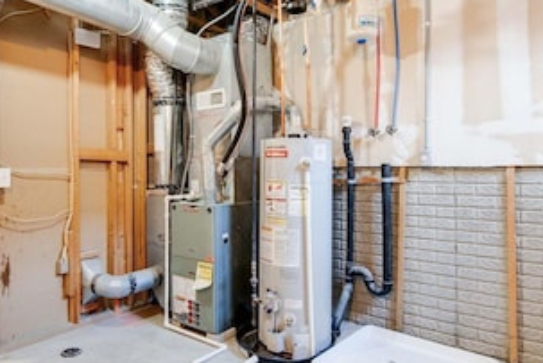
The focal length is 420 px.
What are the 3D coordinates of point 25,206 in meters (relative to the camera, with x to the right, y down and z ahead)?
(-1.67, 0.16, 2.71)

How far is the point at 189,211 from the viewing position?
293cm

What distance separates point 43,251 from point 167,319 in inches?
39.3

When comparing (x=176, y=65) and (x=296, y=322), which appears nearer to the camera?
(x=296, y=322)

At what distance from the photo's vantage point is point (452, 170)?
2727 millimetres

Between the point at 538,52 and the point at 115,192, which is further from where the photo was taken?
the point at 115,192

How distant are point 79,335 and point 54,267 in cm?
50

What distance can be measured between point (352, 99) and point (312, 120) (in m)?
0.33

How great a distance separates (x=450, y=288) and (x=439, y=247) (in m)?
0.25

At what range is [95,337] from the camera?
9.32 feet

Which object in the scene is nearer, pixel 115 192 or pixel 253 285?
pixel 253 285

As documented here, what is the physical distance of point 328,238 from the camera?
2671mm

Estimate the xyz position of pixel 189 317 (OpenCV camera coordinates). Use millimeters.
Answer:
(-598, 947, 2943)

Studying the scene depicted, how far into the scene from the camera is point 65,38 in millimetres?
2896

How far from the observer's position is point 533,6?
2443 millimetres

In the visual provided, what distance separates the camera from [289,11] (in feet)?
11.0

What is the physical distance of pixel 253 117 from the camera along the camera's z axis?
2.94 meters

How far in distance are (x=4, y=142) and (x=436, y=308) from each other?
2.96m

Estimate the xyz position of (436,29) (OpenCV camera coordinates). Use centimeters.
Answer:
(102, -97, 273)

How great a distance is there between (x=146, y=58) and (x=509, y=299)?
2.99 m

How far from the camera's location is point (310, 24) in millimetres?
3197
